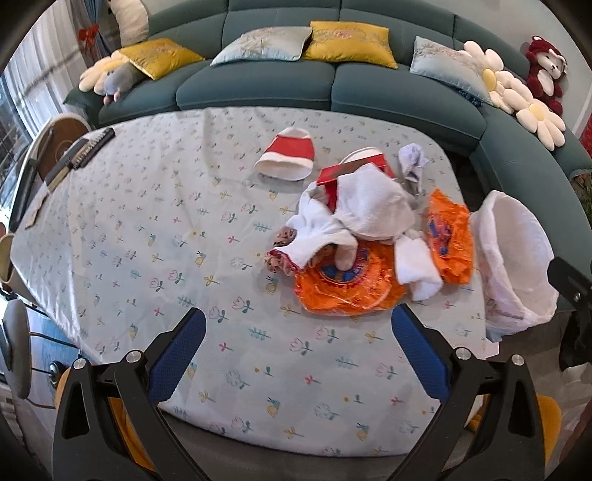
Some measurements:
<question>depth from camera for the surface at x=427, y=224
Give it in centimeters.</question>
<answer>The depth is 29.0 cm.</answer>
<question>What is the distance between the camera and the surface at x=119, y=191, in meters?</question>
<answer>About 0.341 m.</answer>
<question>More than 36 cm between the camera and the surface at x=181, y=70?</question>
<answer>Yep</answer>
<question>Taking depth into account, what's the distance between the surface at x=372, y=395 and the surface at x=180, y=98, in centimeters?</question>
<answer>Looks like 117.4 cm.</answer>
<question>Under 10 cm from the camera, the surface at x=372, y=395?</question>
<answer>Nope</answer>
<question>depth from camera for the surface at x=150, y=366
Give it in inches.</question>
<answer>I'd say 2.5 in.</answer>
